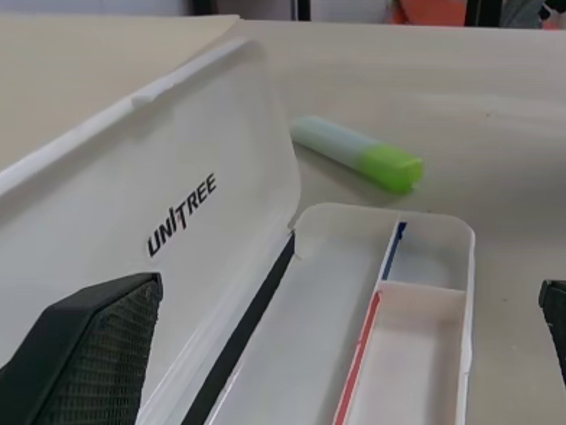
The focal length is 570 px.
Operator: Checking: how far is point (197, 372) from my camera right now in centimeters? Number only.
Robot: 19.6
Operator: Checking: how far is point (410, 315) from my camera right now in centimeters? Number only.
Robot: 22.6
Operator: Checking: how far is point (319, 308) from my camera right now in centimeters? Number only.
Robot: 23.5
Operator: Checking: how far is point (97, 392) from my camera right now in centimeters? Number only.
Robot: 7.3
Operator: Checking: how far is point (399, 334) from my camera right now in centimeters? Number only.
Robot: 21.8
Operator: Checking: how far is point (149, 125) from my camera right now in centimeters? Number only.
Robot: 17.6
